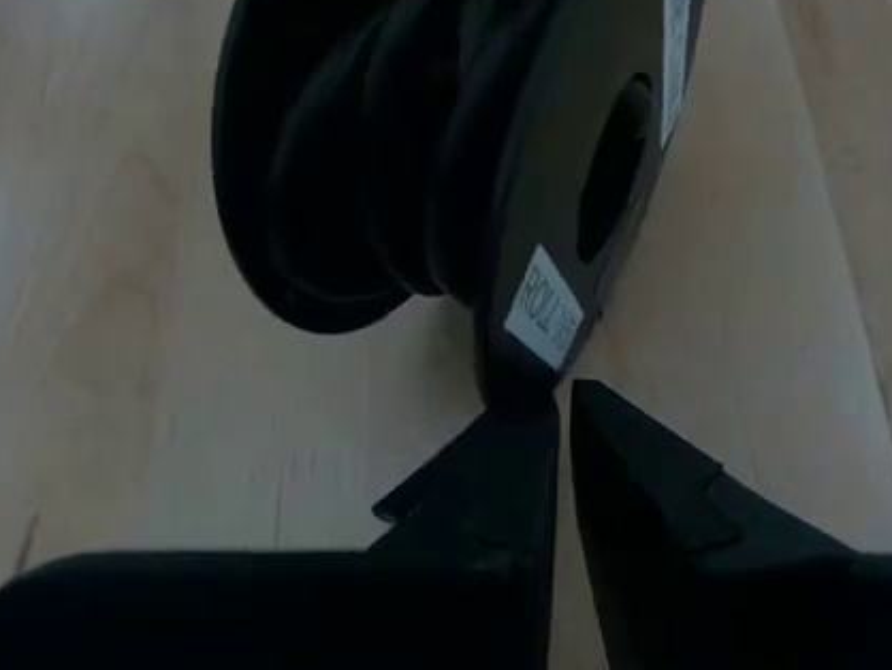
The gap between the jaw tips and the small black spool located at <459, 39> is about 6 cm.
